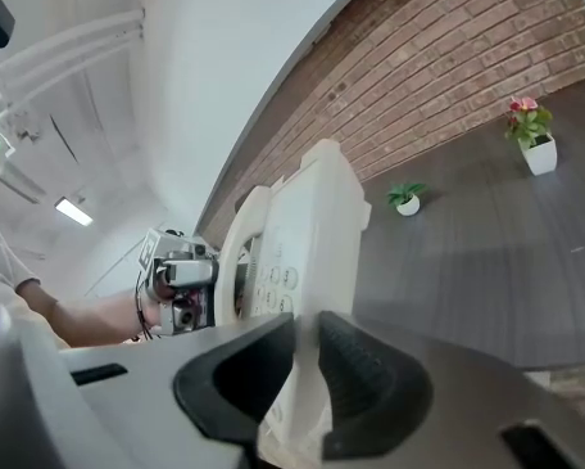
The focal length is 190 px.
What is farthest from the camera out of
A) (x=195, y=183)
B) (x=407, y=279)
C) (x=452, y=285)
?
(x=195, y=183)

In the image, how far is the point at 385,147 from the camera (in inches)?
31.19

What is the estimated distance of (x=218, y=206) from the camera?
2.474m

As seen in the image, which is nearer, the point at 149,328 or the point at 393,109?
the point at 149,328

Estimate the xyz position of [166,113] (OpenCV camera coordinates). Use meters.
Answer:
(-1.193, -1.090, 1.439)

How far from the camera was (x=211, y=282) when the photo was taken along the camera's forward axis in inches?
7.81

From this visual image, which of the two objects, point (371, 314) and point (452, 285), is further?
point (371, 314)

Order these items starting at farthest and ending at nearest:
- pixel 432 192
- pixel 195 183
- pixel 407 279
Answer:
pixel 195 183 > pixel 432 192 > pixel 407 279

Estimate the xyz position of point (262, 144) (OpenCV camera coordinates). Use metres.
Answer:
(-0.215, -0.619, 1.252)

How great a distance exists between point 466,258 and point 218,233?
3.432 meters

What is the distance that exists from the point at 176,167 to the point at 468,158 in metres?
2.656

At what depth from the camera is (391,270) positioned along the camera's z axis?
0.396m

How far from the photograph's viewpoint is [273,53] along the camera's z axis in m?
0.628

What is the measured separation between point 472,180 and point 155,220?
4964 millimetres

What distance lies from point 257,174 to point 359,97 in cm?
100.9

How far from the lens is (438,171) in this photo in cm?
51.4

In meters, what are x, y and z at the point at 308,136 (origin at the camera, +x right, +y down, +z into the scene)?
(0.086, -0.548, 1.004)

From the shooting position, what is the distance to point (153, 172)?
2.945 metres

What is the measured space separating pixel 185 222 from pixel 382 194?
4.045 m

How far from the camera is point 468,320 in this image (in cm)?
20.5

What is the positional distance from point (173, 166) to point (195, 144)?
887 millimetres

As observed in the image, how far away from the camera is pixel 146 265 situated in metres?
0.248

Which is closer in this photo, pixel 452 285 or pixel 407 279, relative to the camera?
pixel 452 285
